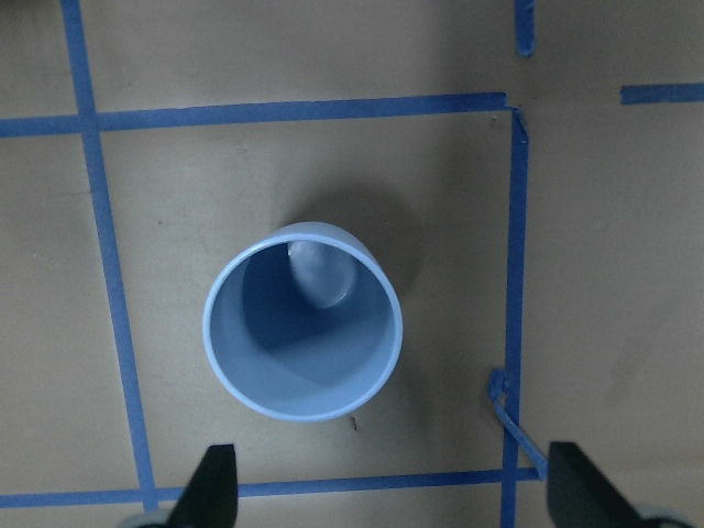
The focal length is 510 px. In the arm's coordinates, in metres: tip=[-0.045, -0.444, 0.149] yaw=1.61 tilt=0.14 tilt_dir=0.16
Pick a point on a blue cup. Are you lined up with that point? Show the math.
Blue cup: pixel (301, 336)
Going straight down, the gripper lands at: (383, 377)
Gap right in the picture ≈ -0.040 m
Gap up in the picture ≈ -0.009 m, after correcting for the viewing angle (in raw pixels, the point is above the landing spot)
Picture right, in the arm's axes = (cos(yaw), sin(yaw)) = (cos(1.61), sin(1.61)) = (-0.039, 0.999)
Picture up, in the arm's axes = (-sin(yaw), cos(yaw)) = (-0.999, -0.039)
Move = gap right × picture right + gap up × picture up = -0.040 × (-0.039, 0.999) + (-0.009) × (-0.999, -0.039) = (0.011, -0.040) m
Goal = tip + move = (-0.045, -0.444) + (0.011, -0.040) = (-0.034, -0.484) m
Length of the move = √(0.011² + (-0.040)²) = 0.041 m
Lined up (within 0.02 m)? 0.041 ≥ 0.02, so no
